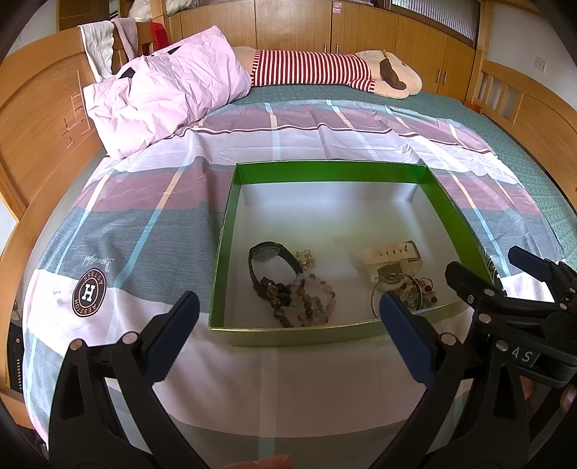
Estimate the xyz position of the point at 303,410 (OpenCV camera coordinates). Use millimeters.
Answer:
(14, 168, 156)

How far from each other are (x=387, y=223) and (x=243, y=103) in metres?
0.621

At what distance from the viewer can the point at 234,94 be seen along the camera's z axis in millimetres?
620

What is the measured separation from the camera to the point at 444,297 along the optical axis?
220mm

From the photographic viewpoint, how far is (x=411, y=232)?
289 mm

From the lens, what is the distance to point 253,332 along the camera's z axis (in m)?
0.146

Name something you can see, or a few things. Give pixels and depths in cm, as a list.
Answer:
- bedsheet (151, 231): 29.5 cm

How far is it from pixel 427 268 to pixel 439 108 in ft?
3.162

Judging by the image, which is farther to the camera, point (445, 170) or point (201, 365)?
point (445, 170)

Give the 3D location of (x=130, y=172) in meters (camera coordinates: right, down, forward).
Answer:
(-0.363, -0.131, 0.404)

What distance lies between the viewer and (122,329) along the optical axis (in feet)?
0.632

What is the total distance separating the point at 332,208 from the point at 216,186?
19.0cm

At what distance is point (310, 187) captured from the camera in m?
0.303

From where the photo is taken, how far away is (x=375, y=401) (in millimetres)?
155

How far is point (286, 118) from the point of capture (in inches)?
21.09

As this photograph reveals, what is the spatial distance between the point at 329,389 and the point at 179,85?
706mm

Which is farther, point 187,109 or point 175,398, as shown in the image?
point 187,109
